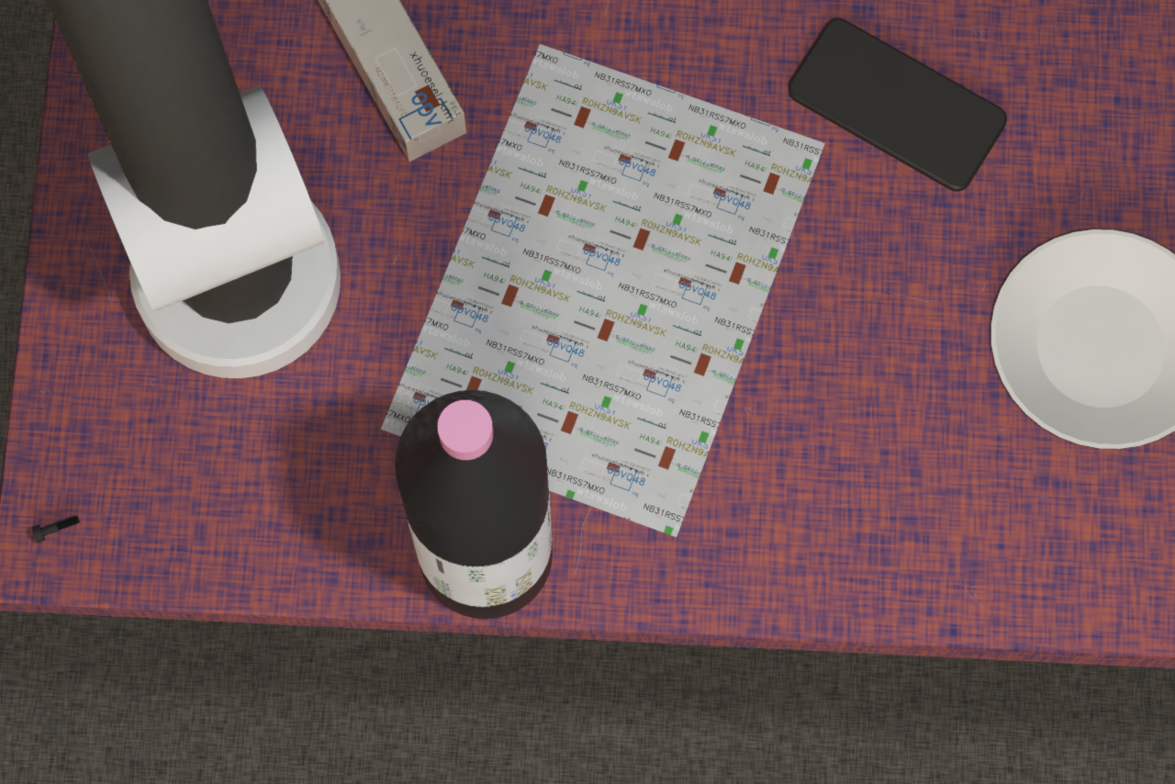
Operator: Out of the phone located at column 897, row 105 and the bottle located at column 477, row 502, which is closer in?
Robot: bottle
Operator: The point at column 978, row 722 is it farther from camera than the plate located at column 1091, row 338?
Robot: yes
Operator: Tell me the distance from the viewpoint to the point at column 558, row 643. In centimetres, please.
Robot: 255
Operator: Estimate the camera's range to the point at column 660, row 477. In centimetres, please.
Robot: 182
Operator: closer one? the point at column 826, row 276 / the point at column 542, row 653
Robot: point at column 826, row 276
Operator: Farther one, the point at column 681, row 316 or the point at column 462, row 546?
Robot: point at column 681, row 316
